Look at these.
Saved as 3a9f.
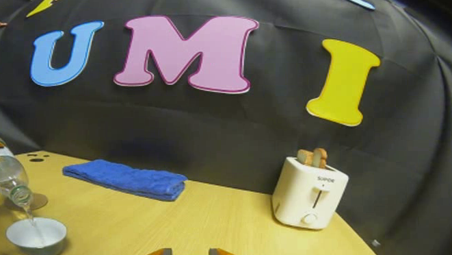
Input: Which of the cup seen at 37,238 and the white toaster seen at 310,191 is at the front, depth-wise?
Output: The cup
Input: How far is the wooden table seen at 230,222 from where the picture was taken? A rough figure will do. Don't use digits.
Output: Forty-two centimetres
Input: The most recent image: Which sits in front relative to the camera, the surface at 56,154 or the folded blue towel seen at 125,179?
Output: The folded blue towel seen at 125,179
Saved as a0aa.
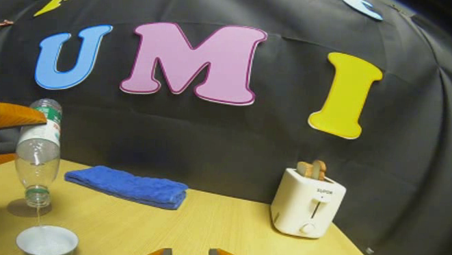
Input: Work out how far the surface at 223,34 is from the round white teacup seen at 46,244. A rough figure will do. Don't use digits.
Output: Sixty-nine centimetres
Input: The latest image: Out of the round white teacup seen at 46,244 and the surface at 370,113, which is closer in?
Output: The round white teacup seen at 46,244
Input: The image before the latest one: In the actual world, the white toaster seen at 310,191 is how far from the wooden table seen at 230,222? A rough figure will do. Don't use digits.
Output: Nineteen centimetres
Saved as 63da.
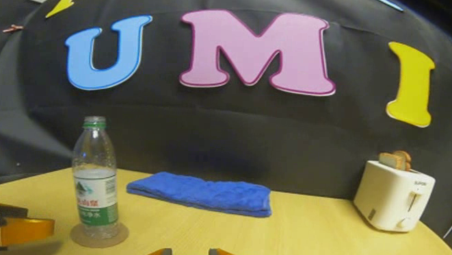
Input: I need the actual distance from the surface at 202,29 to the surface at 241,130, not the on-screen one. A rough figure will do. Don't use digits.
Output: Thirty-four centimetres
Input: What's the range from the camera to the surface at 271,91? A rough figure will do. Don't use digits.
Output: Fifty-five centimetres
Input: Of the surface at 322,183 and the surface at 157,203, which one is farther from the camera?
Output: The surface at 322,183
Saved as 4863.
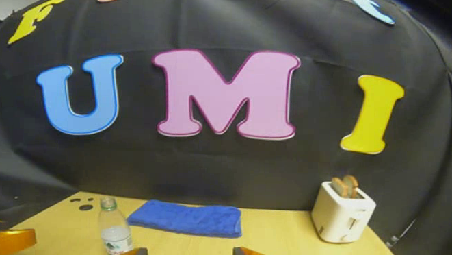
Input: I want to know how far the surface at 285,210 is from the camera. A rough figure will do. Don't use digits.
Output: Seventy-four centimetres
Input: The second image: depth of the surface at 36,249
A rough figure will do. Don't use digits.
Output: Sixteen centimetres
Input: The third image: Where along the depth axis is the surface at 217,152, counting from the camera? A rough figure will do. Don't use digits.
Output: Sixty-one centimetres
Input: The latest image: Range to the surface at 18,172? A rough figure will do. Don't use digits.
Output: Sixty-four centimetres
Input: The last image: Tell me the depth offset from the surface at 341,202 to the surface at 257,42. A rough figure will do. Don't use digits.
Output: Eight centimetres
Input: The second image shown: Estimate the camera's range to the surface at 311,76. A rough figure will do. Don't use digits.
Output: Fifty-nine centimetres
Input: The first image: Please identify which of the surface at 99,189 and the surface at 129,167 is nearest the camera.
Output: The surface at 99,189
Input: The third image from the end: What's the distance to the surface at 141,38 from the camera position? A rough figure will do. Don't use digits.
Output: Sixty-two centimetres
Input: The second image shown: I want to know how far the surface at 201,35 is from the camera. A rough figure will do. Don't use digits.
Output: Sixty-one centimetres
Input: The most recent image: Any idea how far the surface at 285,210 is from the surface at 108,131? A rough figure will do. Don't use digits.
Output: Seventy-one centimetres
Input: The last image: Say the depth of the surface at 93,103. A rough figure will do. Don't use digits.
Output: Sixty-four centimetres
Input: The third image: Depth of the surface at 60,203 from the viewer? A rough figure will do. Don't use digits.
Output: Thirty-six centimetres
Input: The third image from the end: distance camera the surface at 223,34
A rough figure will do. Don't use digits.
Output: Sixty centimetres
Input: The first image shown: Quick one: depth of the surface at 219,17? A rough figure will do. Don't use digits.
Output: Fifty-eight centimetres
